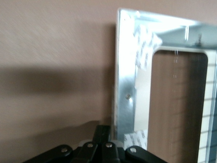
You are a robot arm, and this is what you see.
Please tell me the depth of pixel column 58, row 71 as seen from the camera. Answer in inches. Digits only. 6.1
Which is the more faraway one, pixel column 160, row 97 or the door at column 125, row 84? pixel column 160, row 97
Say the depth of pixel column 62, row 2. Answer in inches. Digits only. 5.9
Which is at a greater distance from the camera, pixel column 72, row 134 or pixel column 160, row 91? pixel column 160, row 91
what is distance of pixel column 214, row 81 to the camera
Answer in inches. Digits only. 7.5
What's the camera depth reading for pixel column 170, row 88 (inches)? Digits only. 8.6
